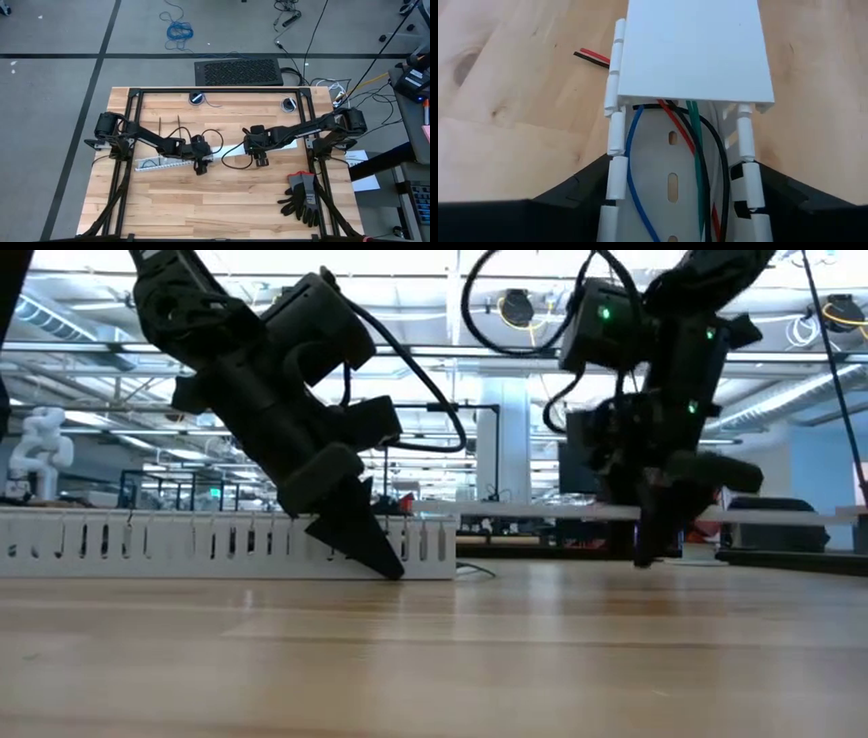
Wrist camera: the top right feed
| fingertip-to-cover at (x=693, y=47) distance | 5.5 cm. |
